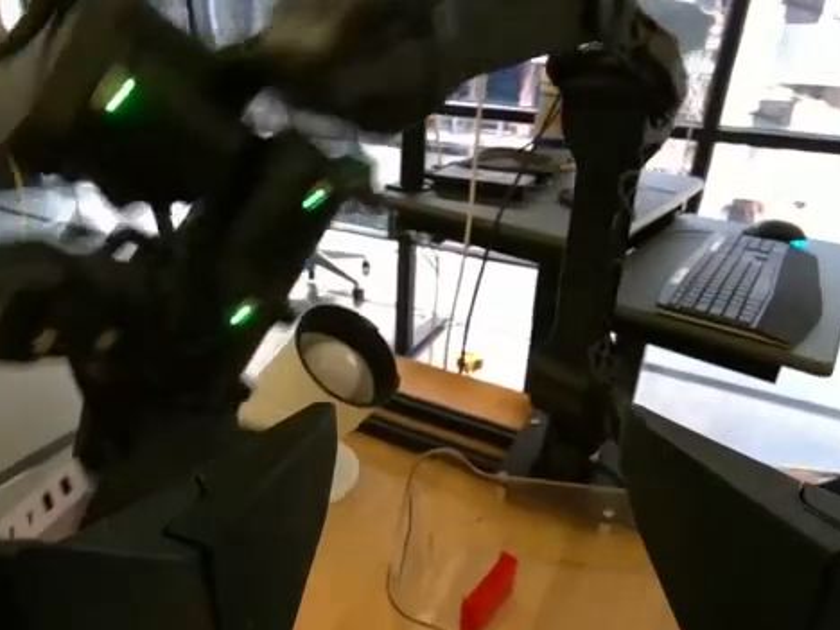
**Question:** Check: the red block lies to the left of the end effector? Return a boolean.
**Answer:** false

**Question:** gripper pushed 10 cm where it points... still short of the red block? Return a boolean.
**Answer:** true

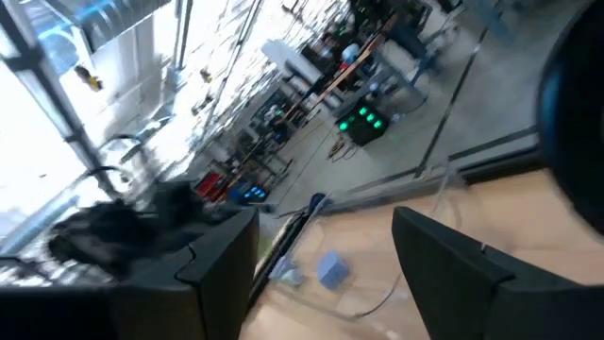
**Question:** Check: the blue block at column 332, row 269 lies to the left of the end effector? Return a boolean.
**Answer:** false

**Question:** gripper pushed 14 cm where it points... still short of the blue block at column 332, row 269? Return a boolean.
**Answer:** true

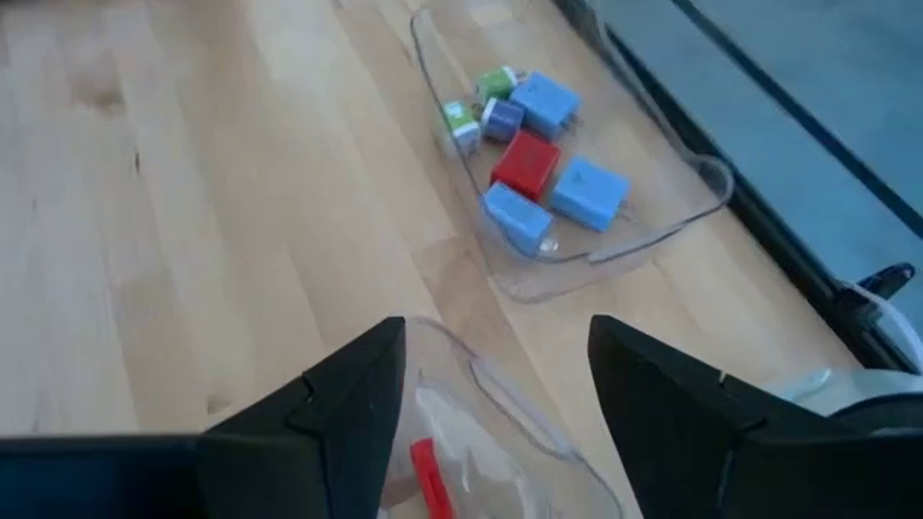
**Question:** Check: the red block at column 527, row 163 lies to the left of the end effector? Return a boolean.
**Answer:** false

**Question:** gripper pushed 70 cm where it points... still short of the red block at column 527, row 163? Return a boolean.
**Answer:** false

